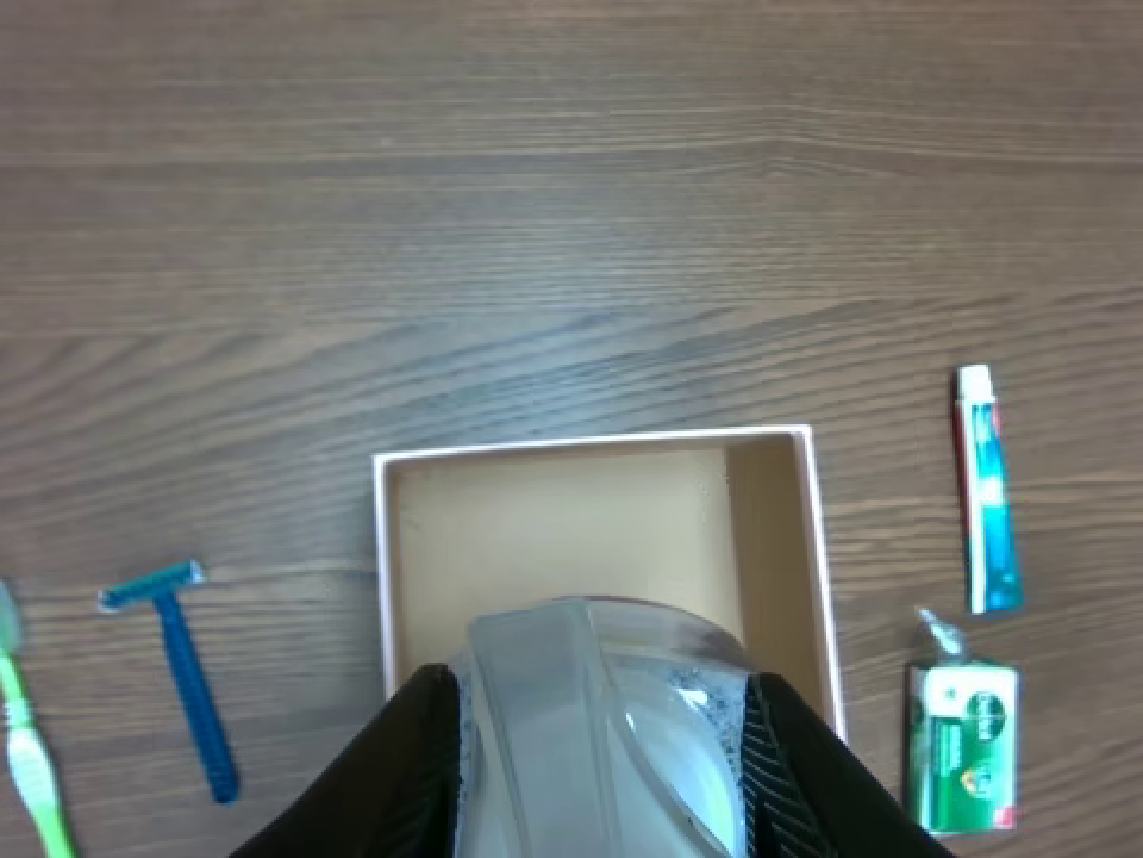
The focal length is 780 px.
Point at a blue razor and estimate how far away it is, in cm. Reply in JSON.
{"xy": [151, 587], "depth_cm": 36.7}
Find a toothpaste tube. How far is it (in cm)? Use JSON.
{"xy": [982, 465], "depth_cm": 45.5}
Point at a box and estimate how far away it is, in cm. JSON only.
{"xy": [960, 775], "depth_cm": 42.4}
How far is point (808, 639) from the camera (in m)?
0.354
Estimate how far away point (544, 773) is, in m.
0.104
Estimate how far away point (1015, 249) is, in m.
0.497
